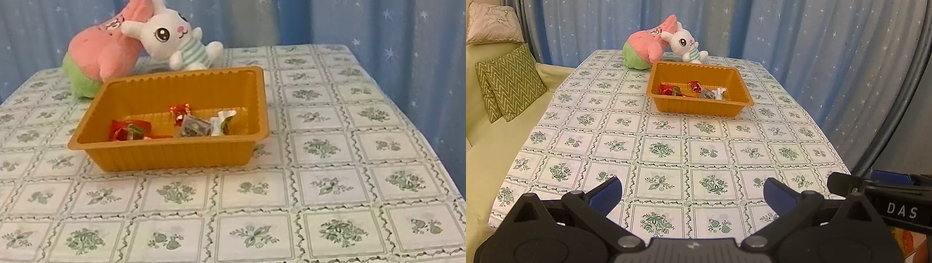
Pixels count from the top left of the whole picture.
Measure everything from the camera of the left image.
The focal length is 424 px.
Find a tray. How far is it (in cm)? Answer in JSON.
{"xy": [173, 149], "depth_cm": 55.5}
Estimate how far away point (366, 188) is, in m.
0.52
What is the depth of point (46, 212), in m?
0.54
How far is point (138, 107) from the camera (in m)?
0.71
